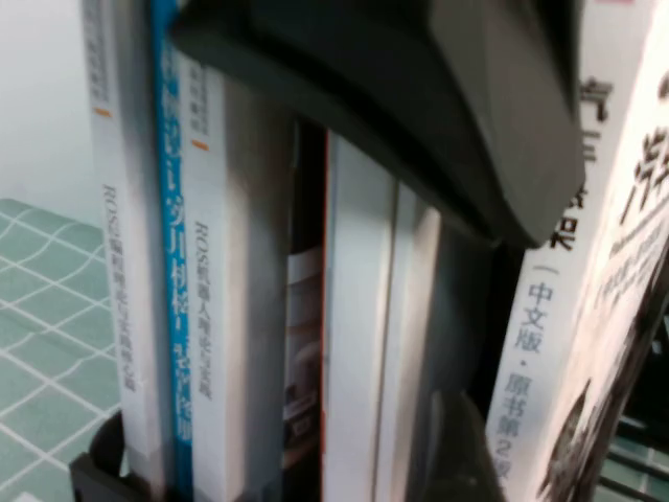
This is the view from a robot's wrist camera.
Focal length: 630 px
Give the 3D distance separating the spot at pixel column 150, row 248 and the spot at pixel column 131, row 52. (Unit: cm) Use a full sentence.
Measured in 3D, the distance from the spot at pixel column 150, row 248 to the spot at pixel column 131, row 52 is 6.2 cm.
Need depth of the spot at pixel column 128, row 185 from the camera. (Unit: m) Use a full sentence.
The camera sees the spot at pixel column 128, row 185 at a depth of 0.197 m.
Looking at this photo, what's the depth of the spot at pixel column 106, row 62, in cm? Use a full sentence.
The spot at pixel column 106, row 62 sits 18.2 cm from the camera.
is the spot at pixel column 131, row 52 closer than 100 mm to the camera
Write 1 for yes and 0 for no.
0
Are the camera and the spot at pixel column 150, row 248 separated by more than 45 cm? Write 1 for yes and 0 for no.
0
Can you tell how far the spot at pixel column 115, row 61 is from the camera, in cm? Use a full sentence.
The spot at pixel column 115, row 61 has a depth from the camera of 18.0 cm.
